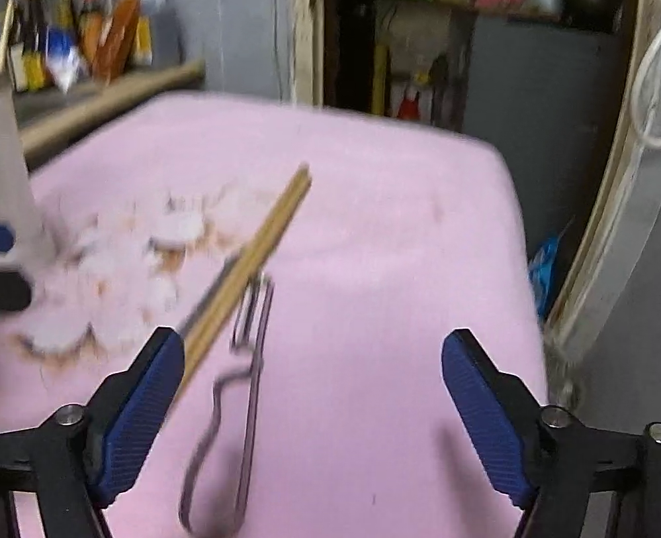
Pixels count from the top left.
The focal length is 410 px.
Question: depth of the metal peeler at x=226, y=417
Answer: 6.7 inches.

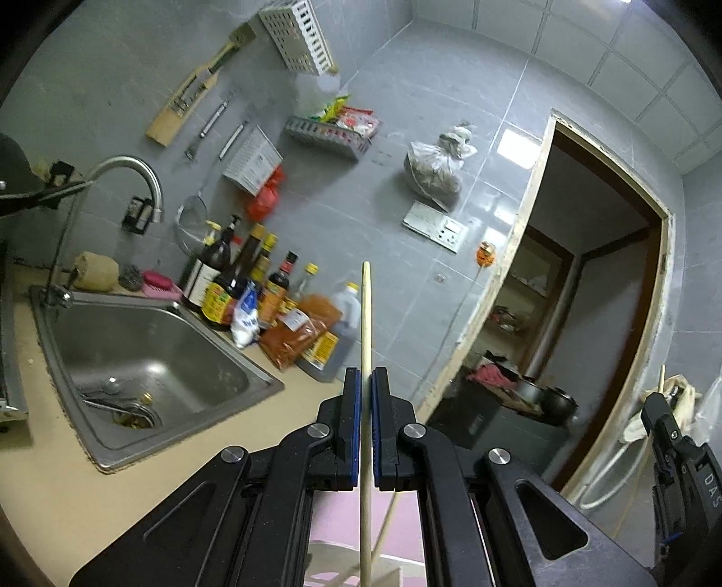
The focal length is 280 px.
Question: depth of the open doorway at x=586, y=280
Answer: 58.4 inches.

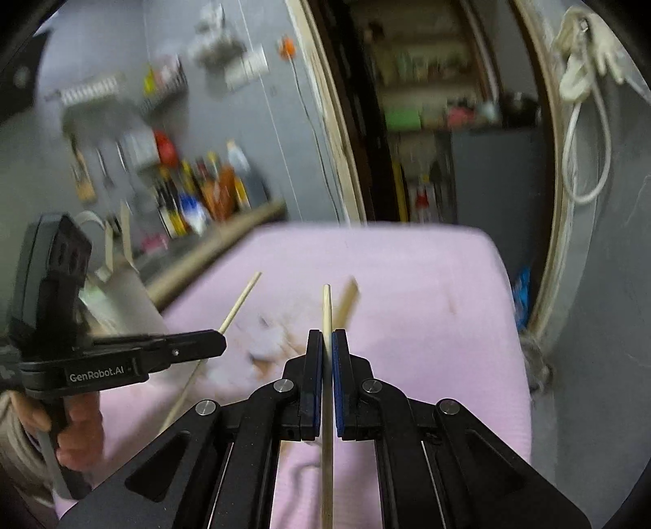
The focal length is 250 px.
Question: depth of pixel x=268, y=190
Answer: 33.2 inches.

